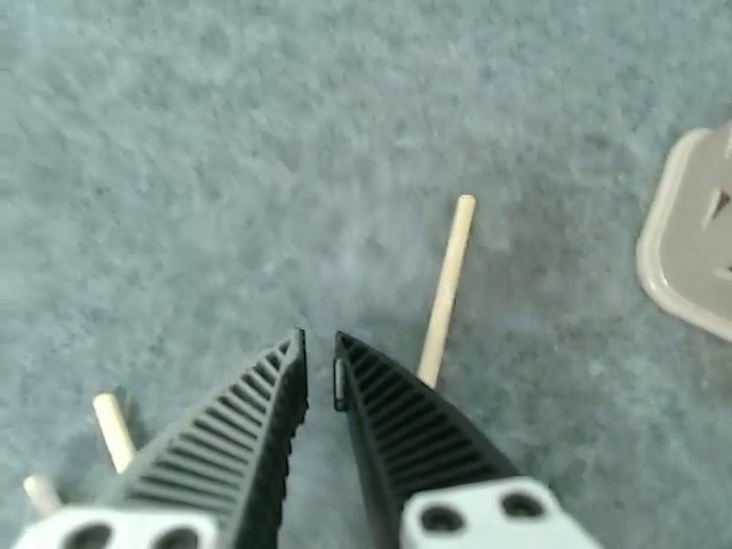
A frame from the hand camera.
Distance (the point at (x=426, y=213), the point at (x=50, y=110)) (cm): 13
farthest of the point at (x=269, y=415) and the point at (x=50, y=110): point at (x=50, y=110)
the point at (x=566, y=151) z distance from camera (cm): 18
